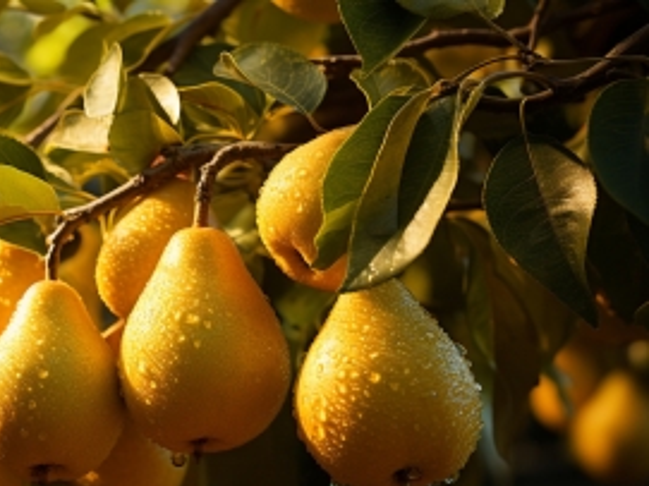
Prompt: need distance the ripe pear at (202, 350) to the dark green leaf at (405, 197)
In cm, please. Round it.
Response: 10 cm

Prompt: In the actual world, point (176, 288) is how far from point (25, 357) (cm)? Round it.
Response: 7 cm

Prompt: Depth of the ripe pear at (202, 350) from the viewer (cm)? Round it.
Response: 72 cm

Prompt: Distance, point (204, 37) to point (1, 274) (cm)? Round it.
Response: 19 cm

